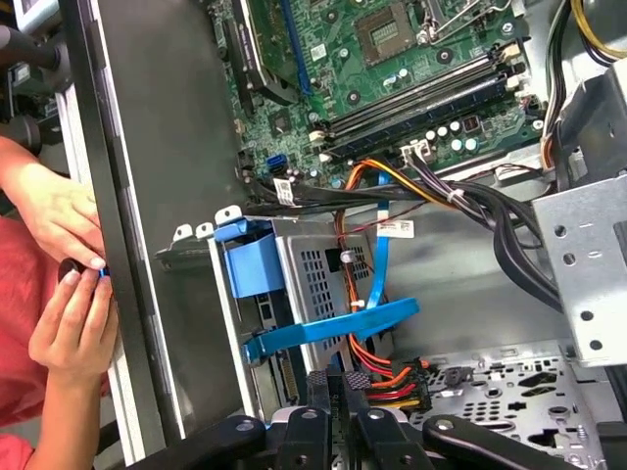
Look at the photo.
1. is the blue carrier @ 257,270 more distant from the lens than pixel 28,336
no
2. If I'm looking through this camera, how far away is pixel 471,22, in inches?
around 10.9 in
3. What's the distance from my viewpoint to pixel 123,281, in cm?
around 22.2 cm
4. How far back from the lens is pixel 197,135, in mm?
around 321 mm
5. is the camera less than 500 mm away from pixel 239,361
yes
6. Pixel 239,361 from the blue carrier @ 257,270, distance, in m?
around 0.052 m
